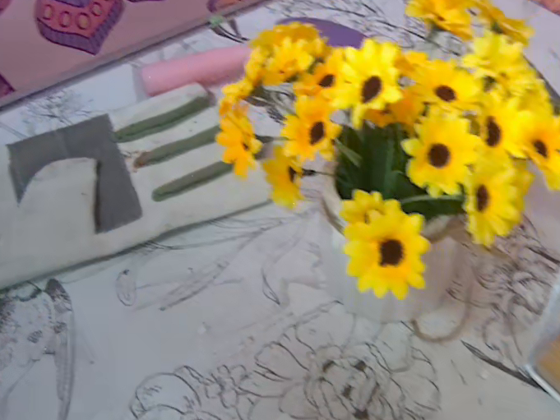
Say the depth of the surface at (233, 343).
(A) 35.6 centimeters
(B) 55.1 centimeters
A

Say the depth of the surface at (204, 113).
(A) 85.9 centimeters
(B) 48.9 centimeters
B

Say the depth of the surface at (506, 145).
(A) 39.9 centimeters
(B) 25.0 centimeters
B

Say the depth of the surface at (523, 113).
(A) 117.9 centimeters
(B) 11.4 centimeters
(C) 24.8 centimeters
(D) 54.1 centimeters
C

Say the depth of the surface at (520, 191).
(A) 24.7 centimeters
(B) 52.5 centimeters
A

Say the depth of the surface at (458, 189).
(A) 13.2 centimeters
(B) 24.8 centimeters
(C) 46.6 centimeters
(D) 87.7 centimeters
B

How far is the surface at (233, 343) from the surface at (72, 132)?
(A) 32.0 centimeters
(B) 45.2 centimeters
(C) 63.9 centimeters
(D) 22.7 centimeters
D

